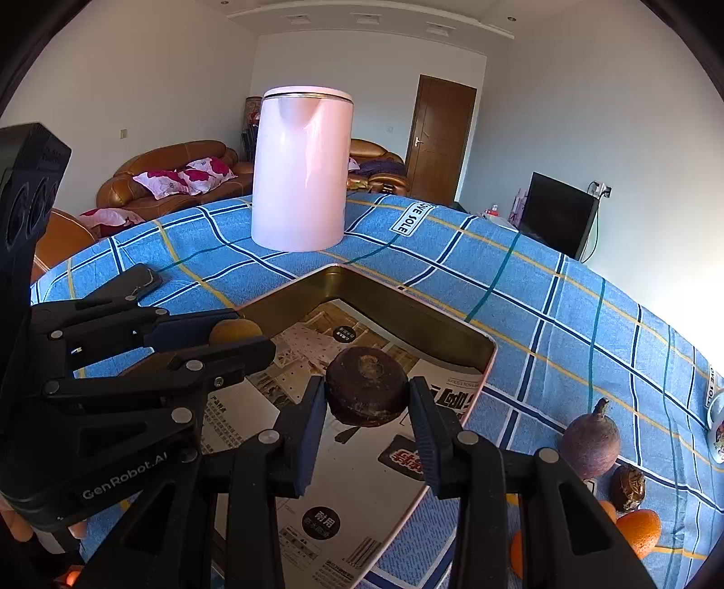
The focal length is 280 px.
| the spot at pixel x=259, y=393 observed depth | 16.9 centimeters |
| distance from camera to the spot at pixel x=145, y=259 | 27.5 centimeters |
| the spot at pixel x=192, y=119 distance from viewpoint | 227.9 centimeters |
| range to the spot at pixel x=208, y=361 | 10.0 centimeters |
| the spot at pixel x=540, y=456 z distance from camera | 6.3 centimeters |
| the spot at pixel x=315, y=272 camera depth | 21.8 centimeters |
